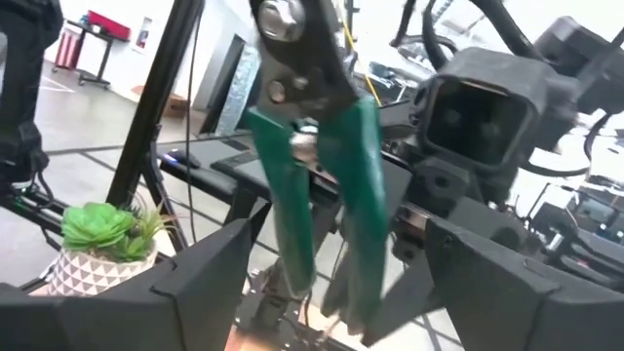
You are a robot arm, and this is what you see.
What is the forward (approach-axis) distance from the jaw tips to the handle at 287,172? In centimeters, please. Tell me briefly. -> Estimated 0.9 cm.
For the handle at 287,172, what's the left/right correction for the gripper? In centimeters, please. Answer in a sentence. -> My estimate is 1.8 cm left.
